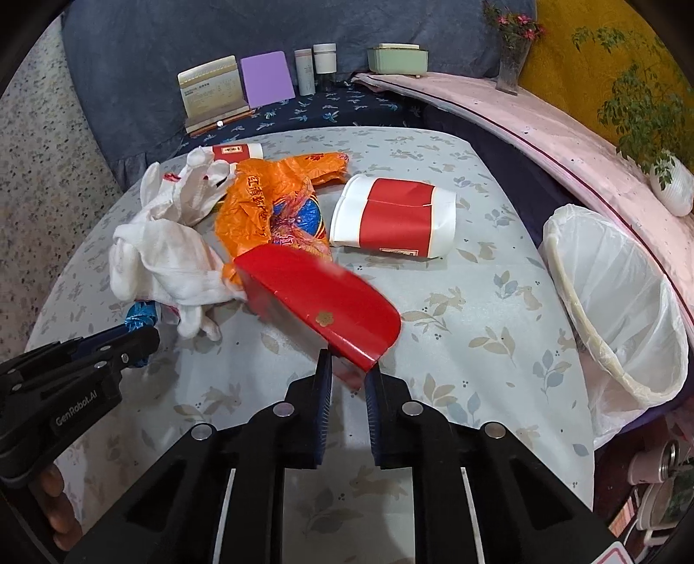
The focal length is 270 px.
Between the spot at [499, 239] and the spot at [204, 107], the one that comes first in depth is the spot at [499, 239].
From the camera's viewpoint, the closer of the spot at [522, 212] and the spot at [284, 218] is the spot at [284, 218].
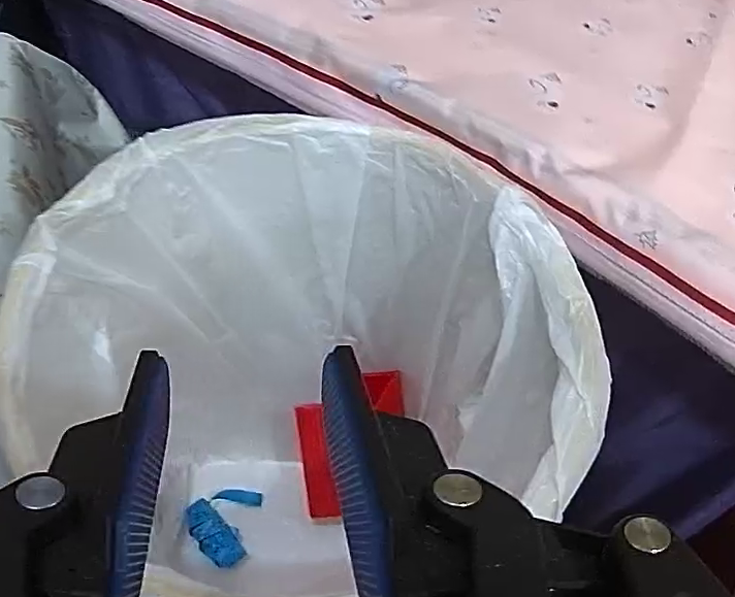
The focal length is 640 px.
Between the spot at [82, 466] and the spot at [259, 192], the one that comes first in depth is the spot at [82, 466].
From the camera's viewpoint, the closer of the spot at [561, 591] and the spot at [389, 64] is the spot at [561, 591].
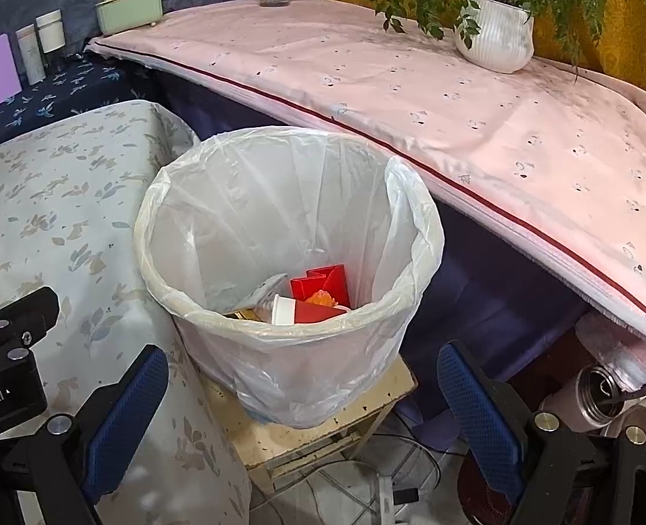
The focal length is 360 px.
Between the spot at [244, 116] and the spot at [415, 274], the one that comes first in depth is the spot at [415, 274].
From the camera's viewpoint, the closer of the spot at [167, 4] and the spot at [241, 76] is the spot at [241, 76].
